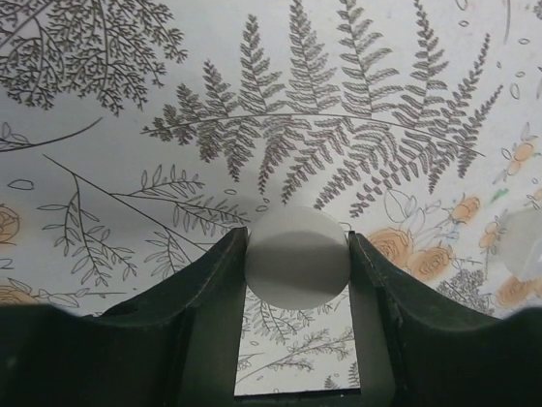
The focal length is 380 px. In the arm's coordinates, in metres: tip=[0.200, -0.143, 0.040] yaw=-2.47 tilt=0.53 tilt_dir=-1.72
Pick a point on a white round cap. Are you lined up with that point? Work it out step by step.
White round cap: at (297, 260)
Where the gripper would land: (298, 241)
Offset right in the image ≈ -0.009 m
Offset up in the image ≈ 0.007 m (as if seen from straight overhead; perspective puts the point's pixel below the landing spot)
Image right, in the arm's axes = (cos(yaw), sin(yaw)) = (cos(-2.47), sin(-2.47)) = (-0.783, -0.622)
Image up, in the arm's axes = (-sin(yaw), cos(yaw)) = (0.622, -0.783)
Move = offset right * image right + offset up * image up = -0.009 * (-0.783, -0.622) + 0.007 * (0.622, -0.783) = (0.011, 0.000) m
Target = tip + move = (0.200, -0.143) + (0.011, 0.000) = (0.211, -0.143) m
Distance to move = sqrt(0.011^2 + 0.000^2) = 0.011 m
Lined up (within 0.02 m)? 0.011 < 0.02, so yes
